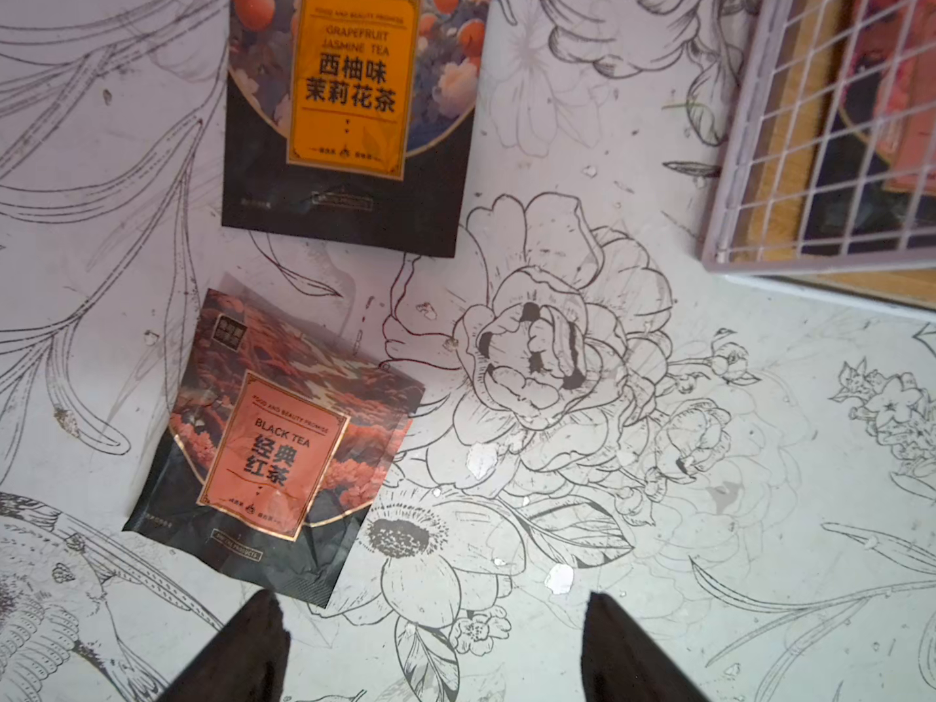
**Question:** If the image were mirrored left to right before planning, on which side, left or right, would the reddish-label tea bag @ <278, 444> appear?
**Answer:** Right

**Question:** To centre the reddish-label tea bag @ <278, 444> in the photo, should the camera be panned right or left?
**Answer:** Left

